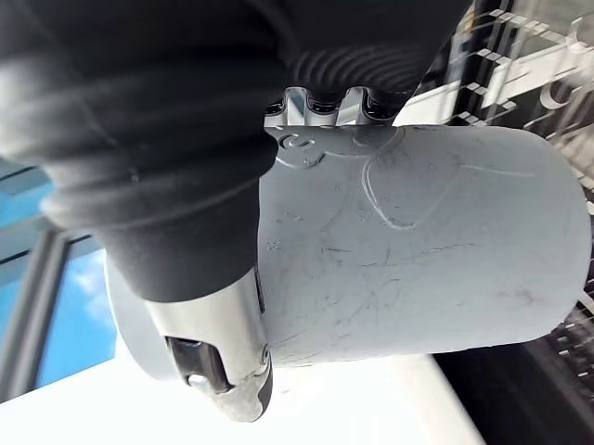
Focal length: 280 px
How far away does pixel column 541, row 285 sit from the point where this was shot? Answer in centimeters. 9.2 cm
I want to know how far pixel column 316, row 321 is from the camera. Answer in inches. 3.4 in
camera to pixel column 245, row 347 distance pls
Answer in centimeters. 7.6 cm
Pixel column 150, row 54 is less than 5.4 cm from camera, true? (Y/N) Y
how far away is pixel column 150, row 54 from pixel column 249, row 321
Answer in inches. 2.4 in
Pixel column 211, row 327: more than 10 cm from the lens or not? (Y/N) N
